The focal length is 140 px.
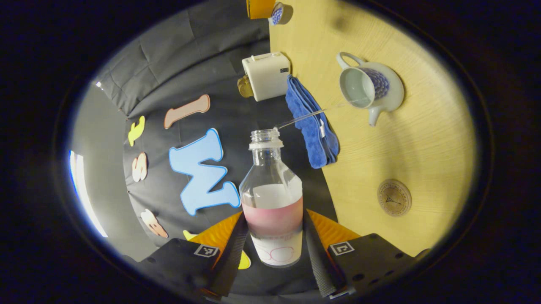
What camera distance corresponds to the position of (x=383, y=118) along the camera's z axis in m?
0.183

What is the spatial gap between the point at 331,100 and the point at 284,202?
360 millimetres

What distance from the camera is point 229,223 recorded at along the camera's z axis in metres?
0.110

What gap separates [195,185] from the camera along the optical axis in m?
0.516

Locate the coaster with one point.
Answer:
[394, 198]

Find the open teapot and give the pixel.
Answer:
(367, 90)

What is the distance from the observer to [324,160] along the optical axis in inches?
17.35

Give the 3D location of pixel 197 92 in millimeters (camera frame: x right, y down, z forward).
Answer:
(-421, -398, 612)

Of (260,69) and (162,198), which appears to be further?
(162,198)

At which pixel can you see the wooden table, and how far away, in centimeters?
[380,169], 23.6 centimeters

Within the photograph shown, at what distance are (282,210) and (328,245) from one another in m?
0.051

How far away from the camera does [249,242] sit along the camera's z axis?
1.528ft

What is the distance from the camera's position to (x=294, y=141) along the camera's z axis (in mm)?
537

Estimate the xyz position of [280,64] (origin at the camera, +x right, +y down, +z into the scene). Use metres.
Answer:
(0.035, -0.383, 0.404)

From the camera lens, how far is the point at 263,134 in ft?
0.380

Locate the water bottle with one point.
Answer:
(272,198)

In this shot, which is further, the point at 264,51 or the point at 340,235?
the point at 264,51

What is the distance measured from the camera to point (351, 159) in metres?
0.357

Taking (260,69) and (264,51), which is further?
(264,51)

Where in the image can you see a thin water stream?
(312,114)

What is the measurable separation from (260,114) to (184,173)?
0.462 meters

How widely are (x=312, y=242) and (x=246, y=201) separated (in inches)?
2.73
